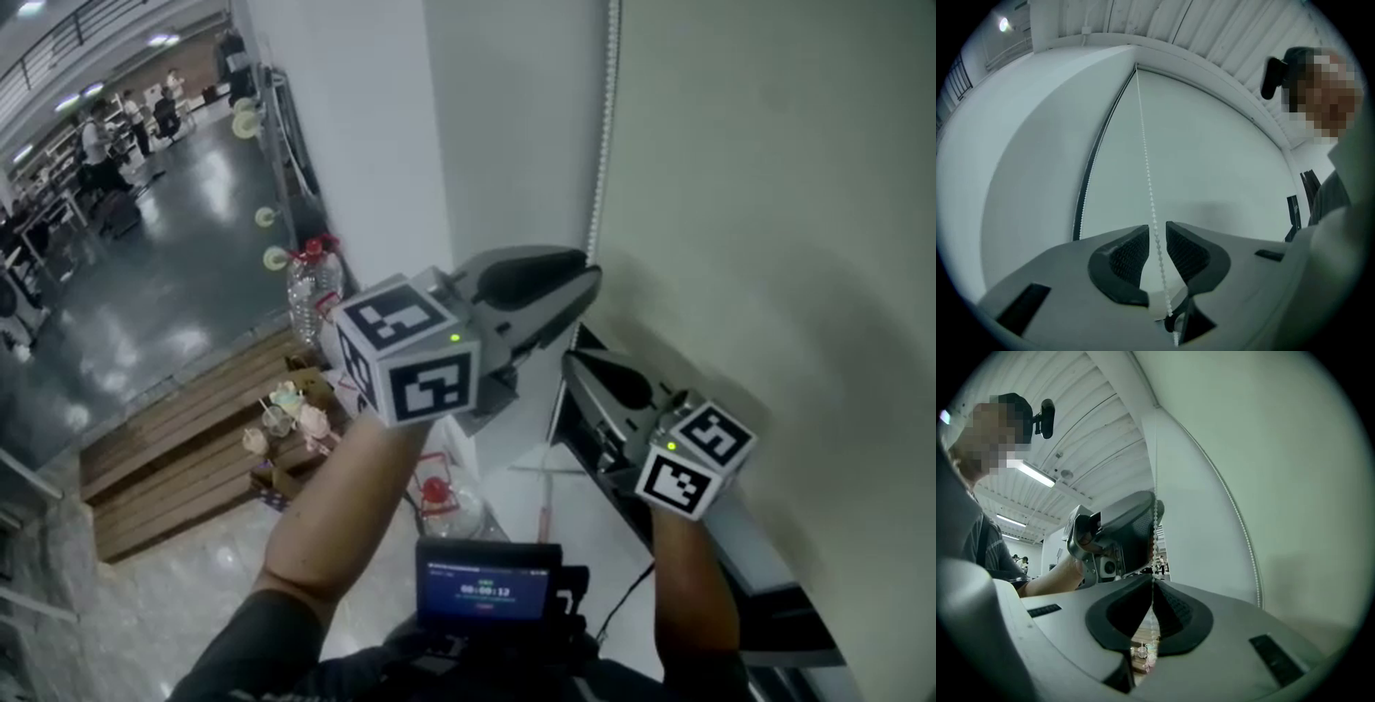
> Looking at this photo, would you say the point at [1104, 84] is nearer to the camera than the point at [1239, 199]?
Yes
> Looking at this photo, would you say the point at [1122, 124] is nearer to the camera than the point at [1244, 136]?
Yes
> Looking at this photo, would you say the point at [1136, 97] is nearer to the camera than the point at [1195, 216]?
No
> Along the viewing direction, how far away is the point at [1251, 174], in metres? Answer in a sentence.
Looking through the camera, the point at [1251, 174] is about 0.487 m away.
